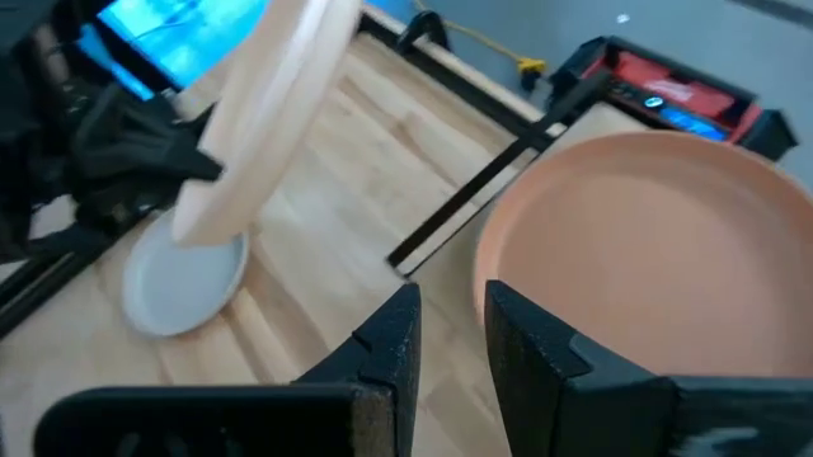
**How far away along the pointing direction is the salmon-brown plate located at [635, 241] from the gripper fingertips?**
150 mm along the approach axis.

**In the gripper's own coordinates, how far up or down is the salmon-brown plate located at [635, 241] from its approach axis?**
You'd move 44 mm down.

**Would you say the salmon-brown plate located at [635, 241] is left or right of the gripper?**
Right, that's it.

